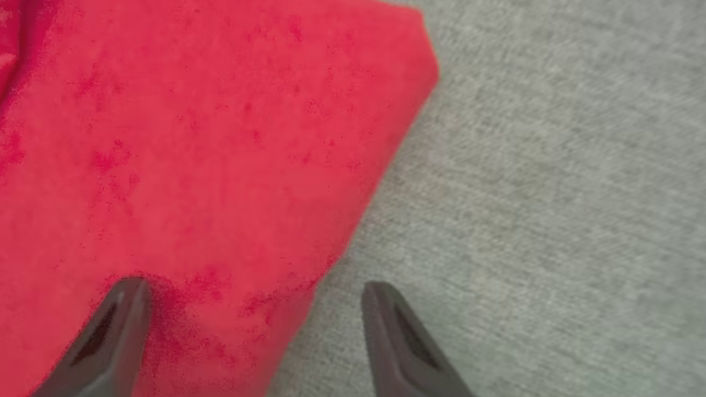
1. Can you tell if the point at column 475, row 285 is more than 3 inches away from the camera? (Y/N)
Y
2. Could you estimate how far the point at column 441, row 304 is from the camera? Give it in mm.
120 millimetres
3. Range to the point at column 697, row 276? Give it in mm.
116 millimetres
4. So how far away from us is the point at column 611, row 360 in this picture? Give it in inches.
4.6 inches
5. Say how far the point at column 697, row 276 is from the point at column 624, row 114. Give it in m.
0.034 metres
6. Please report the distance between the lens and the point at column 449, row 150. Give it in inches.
4.8 inches
